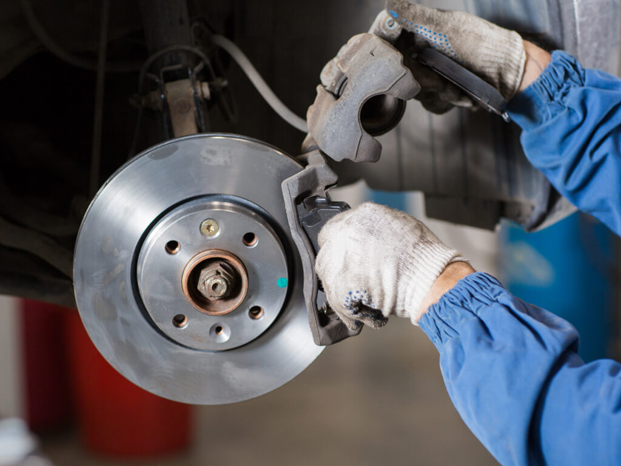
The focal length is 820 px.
* **object length the metal bracket at (305, 239) (millimeters):** 181
* **grip width for the white knit glove at (378, 264) (millimeters):** 115
* **object width the brake disc (millimeters):** 254
* **the metal bracket at (305, 239) aperture needed (millimeters):** 60
